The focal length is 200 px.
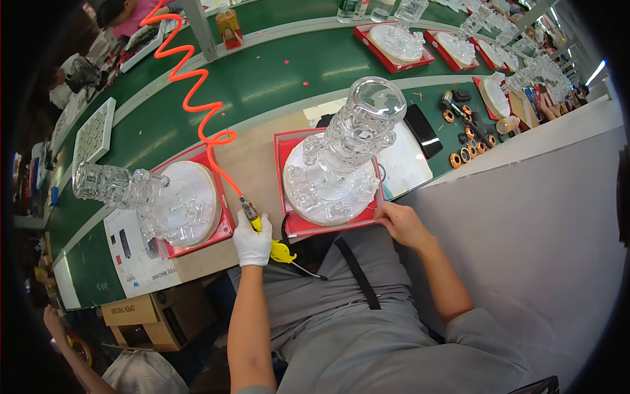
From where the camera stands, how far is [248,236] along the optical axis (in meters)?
0.401

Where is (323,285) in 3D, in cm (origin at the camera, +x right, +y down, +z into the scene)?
(0.2, 21.8, 45.4)

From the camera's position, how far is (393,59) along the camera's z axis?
54.2 centimetres

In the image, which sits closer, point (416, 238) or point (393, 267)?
point (416, 238)

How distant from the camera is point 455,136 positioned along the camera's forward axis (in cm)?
56.0

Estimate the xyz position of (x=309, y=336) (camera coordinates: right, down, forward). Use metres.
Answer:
(-0.025, 0.271, 0.319)

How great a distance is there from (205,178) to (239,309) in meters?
0.296

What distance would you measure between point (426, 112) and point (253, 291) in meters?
0.684

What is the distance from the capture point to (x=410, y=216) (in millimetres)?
381

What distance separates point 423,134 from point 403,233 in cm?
33.1

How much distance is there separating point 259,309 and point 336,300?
0.175m

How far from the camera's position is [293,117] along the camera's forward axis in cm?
49.7

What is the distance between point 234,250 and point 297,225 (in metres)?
0.172

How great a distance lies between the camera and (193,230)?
396 millimetres

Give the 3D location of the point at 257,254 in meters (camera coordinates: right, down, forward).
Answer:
(-0.138, 0.124, 0.401)

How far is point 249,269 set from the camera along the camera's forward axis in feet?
1.288

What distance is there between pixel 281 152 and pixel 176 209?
295 mm

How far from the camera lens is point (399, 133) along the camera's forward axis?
0.524 m

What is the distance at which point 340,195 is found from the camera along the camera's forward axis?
0.439 meters
